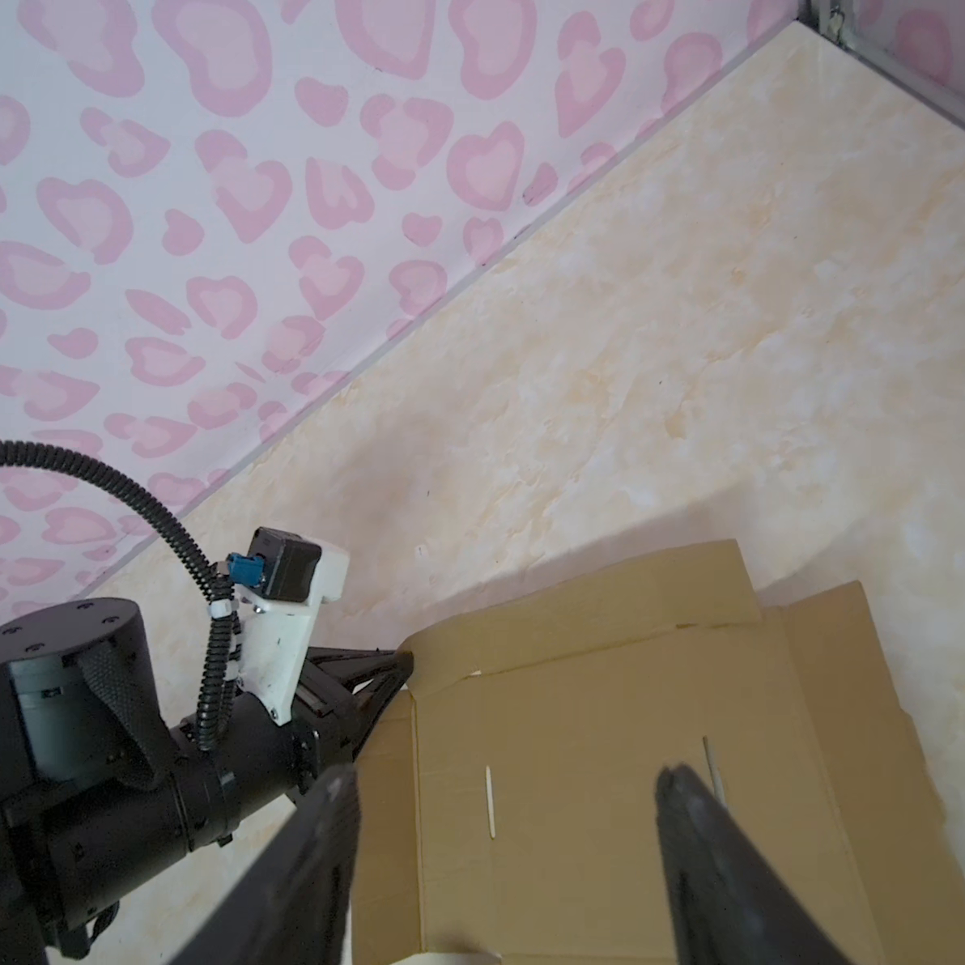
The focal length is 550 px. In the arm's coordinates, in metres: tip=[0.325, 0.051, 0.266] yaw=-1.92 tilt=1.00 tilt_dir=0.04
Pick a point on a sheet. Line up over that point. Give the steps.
Sheet: pixel (614, 716)
Spot straight below the gripper: (733, 763)
Error right in the image ≈ -0.066 m
Error up in the image ≈ 0.025 m
Image right, in the arm's axes = (cos(yaw), sin(yaw)) = (cos(-1.92), sin(-1.92)) = (-0.342, -0.940)
Image up, in the arm's axes = (-sin(yaw), cos(yaw)) = (0.940, -0.342)
Move = error right × image right + error up × image up = -0.066 × (-0.342, -0.940) + 0.025 × (0.940, -0.342) = (0.046, 0.053) m
Goal = tip + move = (0.325, 0.051) + (0.046, 0.053) = (0.371, 0.104) m
Length of the move = √(0.046² + 0.053²) = 0.070 m
Already lined up (within 0.02 m)? 0.070 ≥ 0.02, so no
